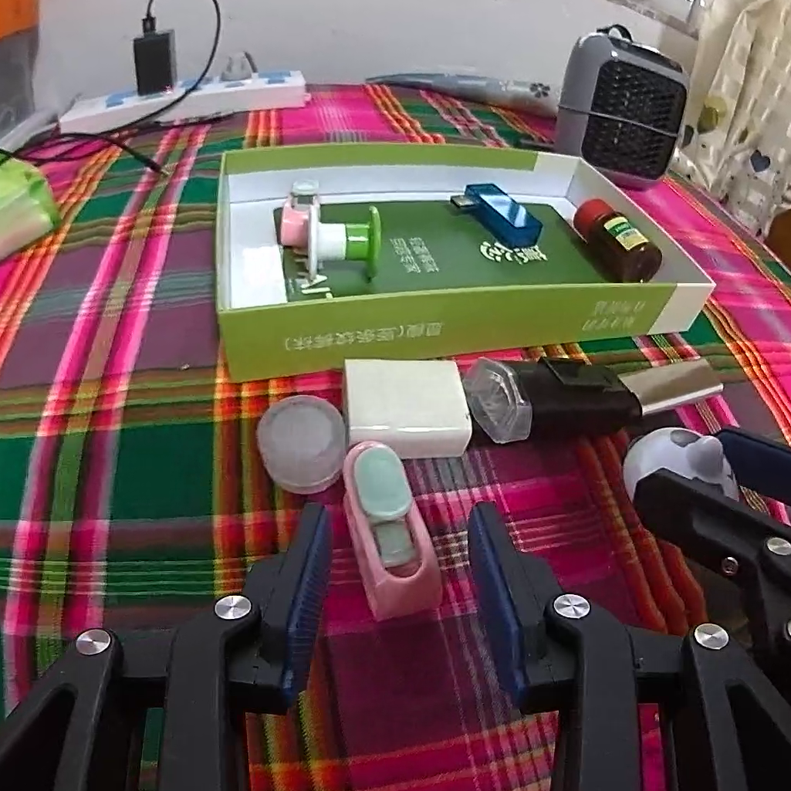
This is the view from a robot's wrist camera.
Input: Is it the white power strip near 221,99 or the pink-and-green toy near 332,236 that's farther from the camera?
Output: the white power strip
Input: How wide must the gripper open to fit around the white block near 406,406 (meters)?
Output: 0.039 m
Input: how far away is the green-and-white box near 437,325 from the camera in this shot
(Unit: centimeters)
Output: 17.4 cm
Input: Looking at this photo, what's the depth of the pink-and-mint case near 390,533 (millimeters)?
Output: 122 mm
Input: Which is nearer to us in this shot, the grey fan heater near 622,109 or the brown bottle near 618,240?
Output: the brown bottle
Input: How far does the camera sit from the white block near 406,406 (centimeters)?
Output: 15.0 cm
